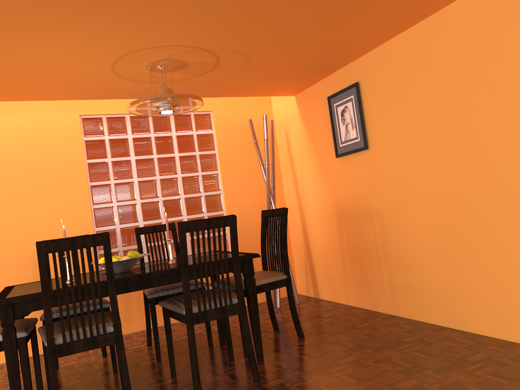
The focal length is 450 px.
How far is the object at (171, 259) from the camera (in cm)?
257.7
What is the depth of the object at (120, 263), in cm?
245.1
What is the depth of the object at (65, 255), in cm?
227.1
